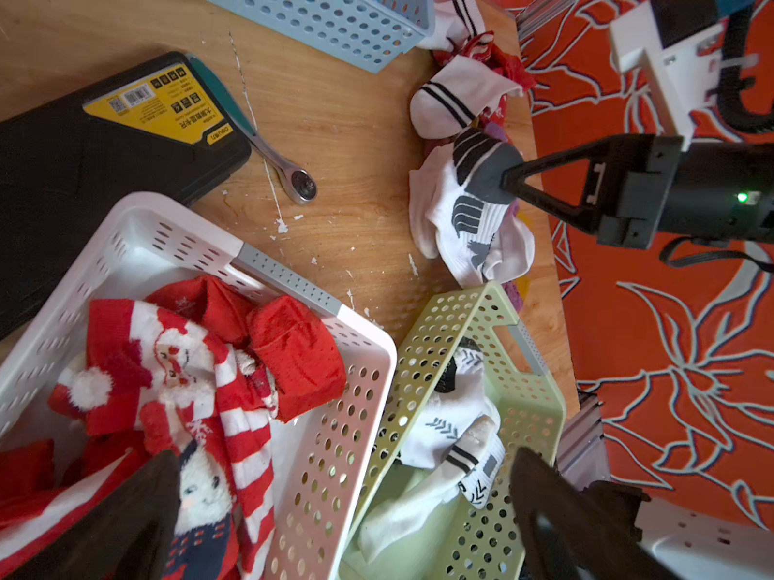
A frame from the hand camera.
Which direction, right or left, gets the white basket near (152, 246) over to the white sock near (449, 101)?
Right
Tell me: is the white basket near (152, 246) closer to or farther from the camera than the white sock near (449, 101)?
Closer
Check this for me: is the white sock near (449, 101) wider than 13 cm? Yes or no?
No
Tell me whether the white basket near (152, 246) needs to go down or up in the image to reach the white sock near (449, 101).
Up
